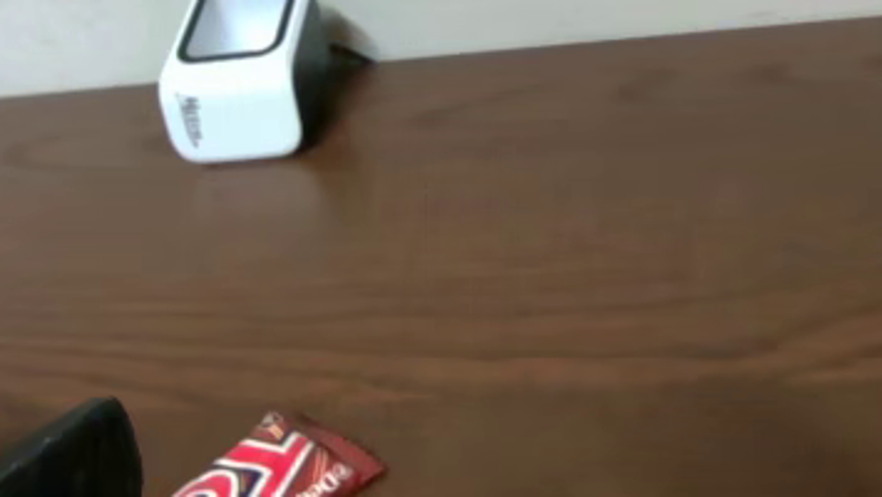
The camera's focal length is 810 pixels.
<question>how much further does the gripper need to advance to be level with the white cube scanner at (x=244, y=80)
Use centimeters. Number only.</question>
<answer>37.9</answer>
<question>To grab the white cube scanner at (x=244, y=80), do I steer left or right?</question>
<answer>left</answer>
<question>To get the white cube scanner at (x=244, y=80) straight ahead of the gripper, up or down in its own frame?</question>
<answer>down</answer>
